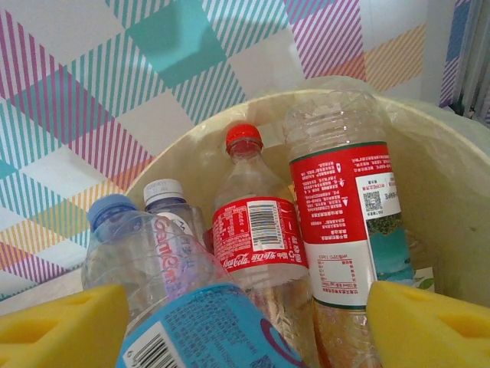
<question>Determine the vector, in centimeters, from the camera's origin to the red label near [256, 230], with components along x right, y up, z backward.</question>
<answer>(0.9, -2.9, -19.1)</answer>
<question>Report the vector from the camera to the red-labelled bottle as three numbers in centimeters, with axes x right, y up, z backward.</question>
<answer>(1.1, -3.9, -18.5)</answer>
